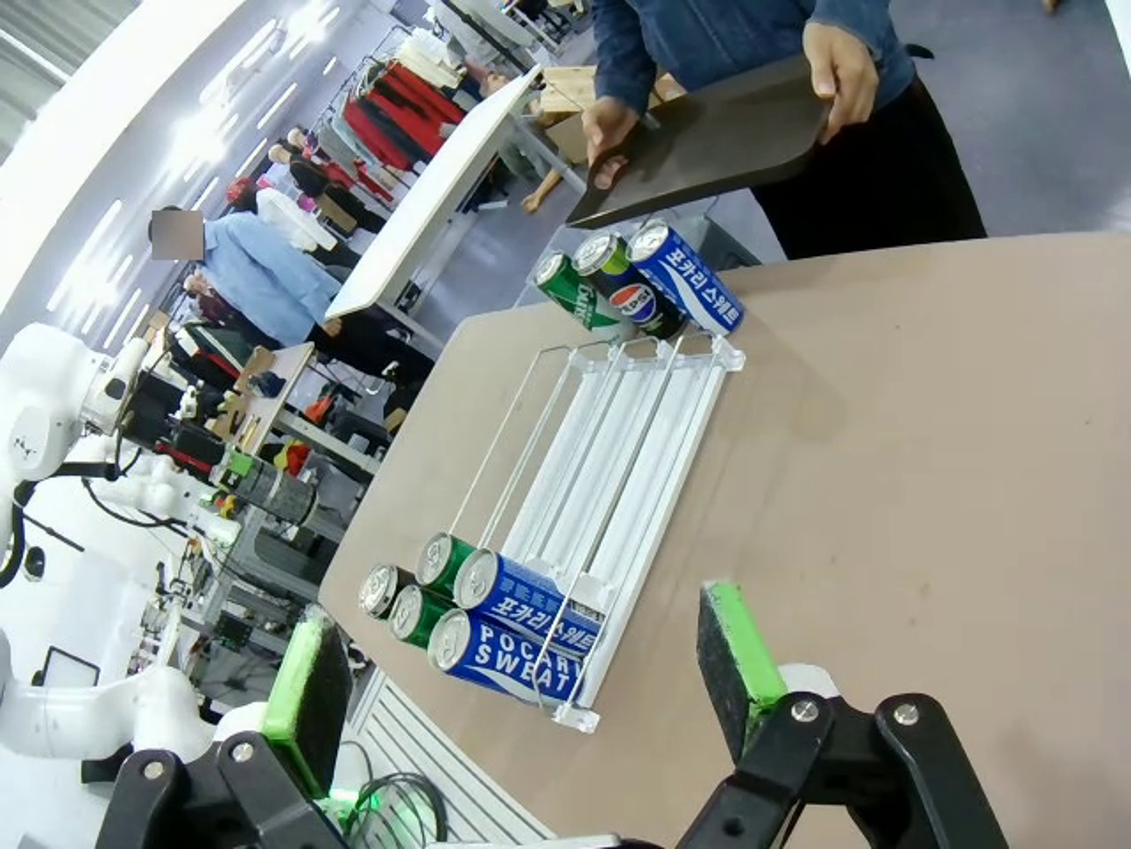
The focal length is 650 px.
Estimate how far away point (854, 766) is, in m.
0.087
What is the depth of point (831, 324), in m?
0.546
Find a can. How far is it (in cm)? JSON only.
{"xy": [661, 255], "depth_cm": 58.0}
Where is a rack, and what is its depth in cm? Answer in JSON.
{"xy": [603, 467], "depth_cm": 67.0}
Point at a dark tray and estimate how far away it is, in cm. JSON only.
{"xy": [748, 131], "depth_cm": 68.2}
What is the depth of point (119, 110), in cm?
306.4
